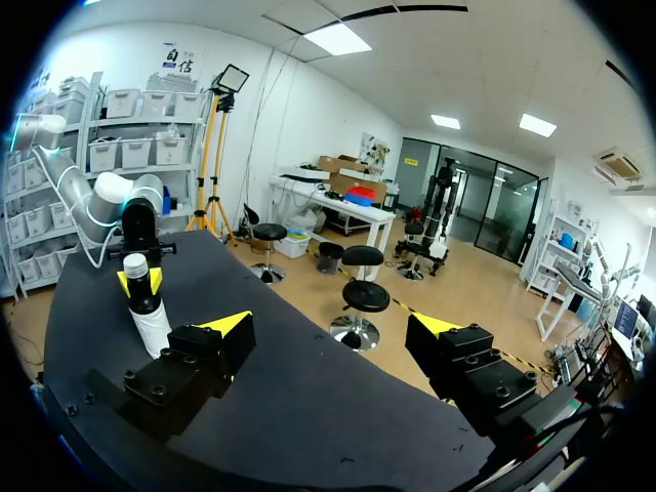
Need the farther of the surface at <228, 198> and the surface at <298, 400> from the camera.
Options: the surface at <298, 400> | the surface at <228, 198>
the surface at <228, 198>
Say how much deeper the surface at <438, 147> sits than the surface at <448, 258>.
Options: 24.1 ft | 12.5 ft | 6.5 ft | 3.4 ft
3.4 ft
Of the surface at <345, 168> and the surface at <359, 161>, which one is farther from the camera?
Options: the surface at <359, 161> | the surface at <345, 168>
the surface at <359, 161>
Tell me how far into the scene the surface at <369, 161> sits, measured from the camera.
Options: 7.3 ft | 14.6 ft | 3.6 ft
14.6 ft
